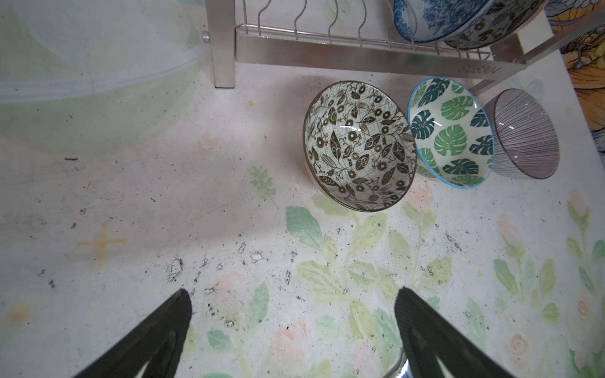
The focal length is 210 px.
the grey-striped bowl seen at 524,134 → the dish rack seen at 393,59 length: 24.0 cm
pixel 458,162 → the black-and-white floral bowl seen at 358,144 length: 13.5 cm
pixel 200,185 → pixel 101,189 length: 7.9 cm
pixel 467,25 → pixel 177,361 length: 34.9 cm
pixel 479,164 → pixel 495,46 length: 17.8 cm
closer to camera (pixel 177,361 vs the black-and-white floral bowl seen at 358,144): pixel 177,361
